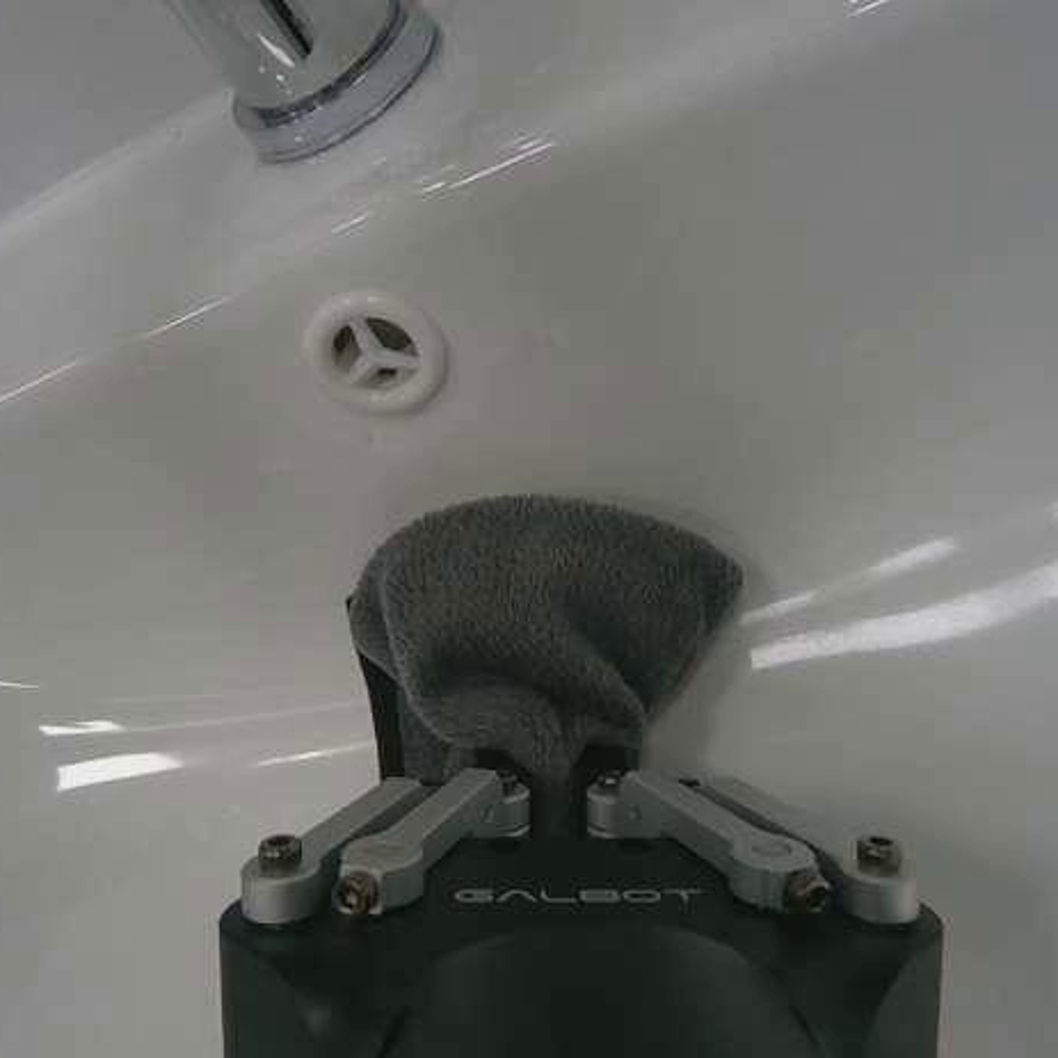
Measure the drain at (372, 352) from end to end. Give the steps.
Physical size ≈ 2.9 cm
Edges: (311, 321), (440, 386)
Size in the image = √((440 - 311)² + (386 - 321)²) = 144 px
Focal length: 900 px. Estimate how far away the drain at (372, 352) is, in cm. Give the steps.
Depth = focal length · physical size / size in the image = 900 · 2.9 / 144 = 18.1 cm
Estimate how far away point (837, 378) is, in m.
0.17
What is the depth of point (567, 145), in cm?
15.6
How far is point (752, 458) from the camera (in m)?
0.18
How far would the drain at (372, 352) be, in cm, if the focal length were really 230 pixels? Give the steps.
Depth = focal length · physical size / size in the image = 230 · 2.9 / 144 = 4.6 cm
